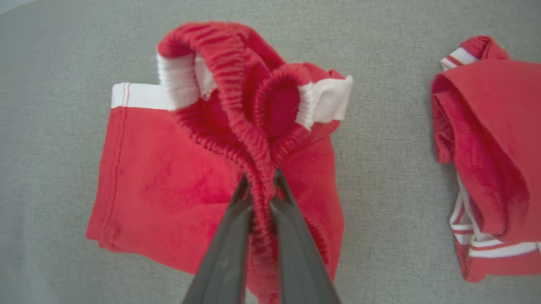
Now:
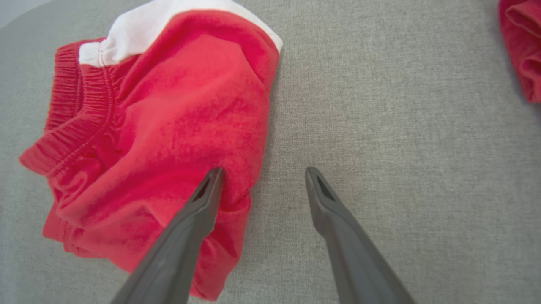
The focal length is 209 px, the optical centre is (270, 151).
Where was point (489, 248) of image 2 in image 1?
[396, 255]
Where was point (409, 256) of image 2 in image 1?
[346, 258]
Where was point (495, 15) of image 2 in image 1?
[431, 90]
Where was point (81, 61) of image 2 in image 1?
[115, 106]
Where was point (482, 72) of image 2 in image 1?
[411, 136]
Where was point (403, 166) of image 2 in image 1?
[348, 199]
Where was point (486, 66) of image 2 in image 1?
[415, 131]
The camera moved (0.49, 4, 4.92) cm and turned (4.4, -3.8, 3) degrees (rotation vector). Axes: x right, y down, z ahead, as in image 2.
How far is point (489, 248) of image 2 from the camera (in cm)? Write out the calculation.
In image 1: (396, 255)
Lens distortion: too large to triangulate
Estimated depth: about 9.8 cm
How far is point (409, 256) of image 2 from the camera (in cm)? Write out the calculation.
In image 1: (346, 258)
Lens distortion: small
Corrected for the turn = (346, 258) rotated by (-4.4, 3.8, -3) degrees = (372, 278)
Shift in x = 372 - 409 = -37 px
Pixels from centre = 372 - 270 = 102 px
Depth = (focal length * move right - pixels from centre * move ahead) / shift = (209 * 0.49 - 102 * 4.92) / (-37) = (102.41 - 501.84) / (-37) = -399.43 / (-37) = 10.8 cm
